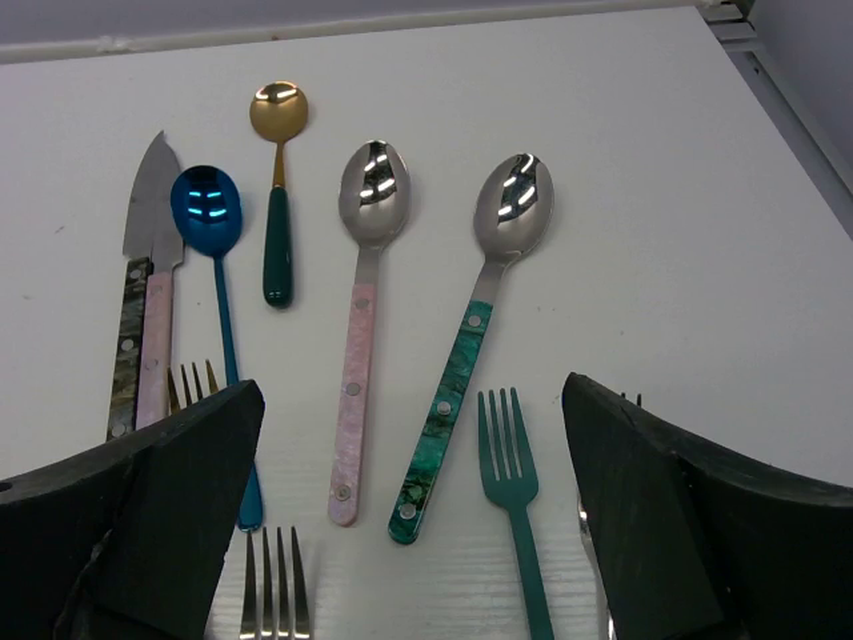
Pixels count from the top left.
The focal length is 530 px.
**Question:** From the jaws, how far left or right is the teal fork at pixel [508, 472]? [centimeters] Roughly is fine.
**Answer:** 4 cm to the right

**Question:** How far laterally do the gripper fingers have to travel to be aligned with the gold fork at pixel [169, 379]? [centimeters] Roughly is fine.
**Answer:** 12 cm to the left

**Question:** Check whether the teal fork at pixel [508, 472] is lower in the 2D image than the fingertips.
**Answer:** yes

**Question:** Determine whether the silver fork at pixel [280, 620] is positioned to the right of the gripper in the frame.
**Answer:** no

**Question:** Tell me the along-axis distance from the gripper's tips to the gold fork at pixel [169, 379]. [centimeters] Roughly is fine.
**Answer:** 6 cm

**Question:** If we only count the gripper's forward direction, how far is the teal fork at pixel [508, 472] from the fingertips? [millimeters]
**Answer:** 13 mm

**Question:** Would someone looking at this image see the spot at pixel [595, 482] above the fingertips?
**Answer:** no

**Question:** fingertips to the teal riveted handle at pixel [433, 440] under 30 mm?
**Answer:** no

